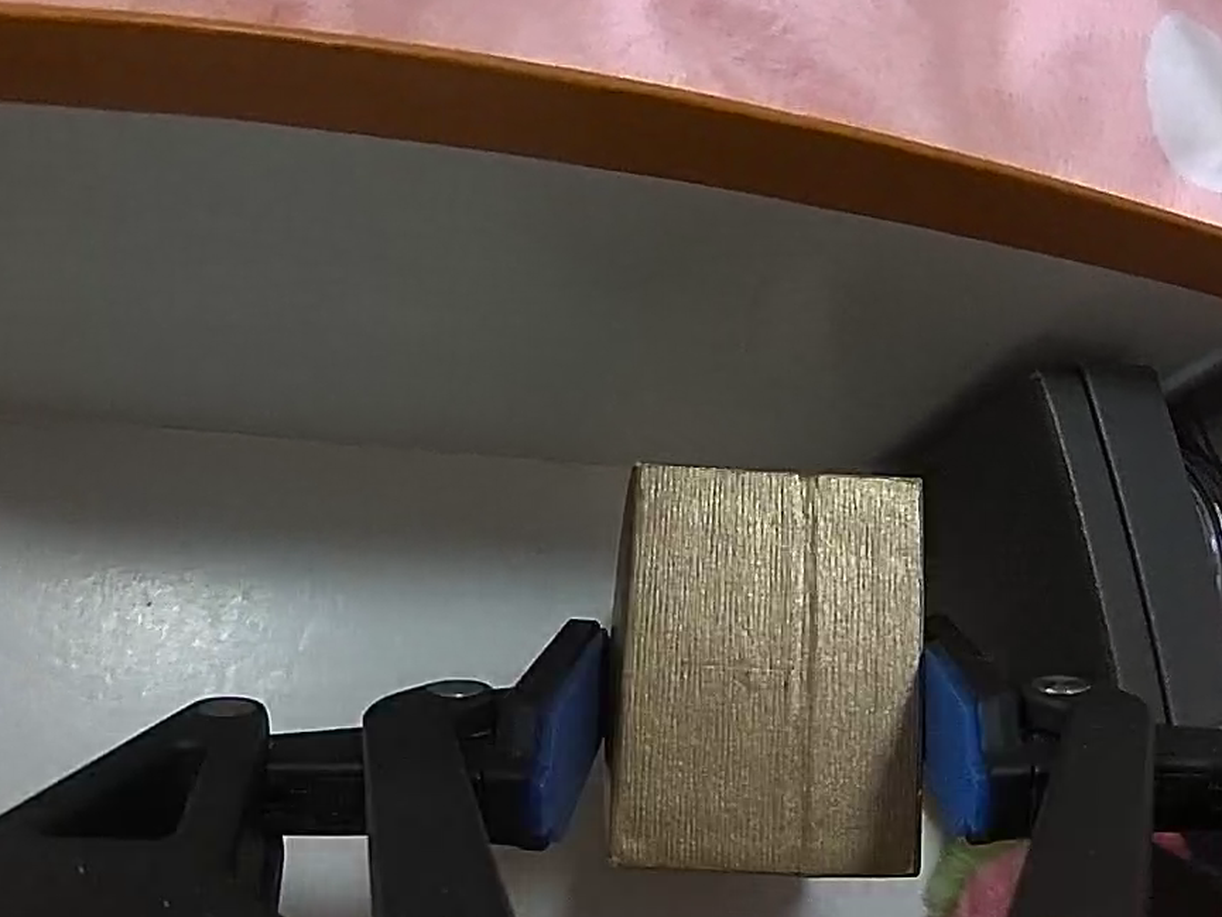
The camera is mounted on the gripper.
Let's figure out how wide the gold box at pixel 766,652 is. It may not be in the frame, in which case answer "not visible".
4.0 cm
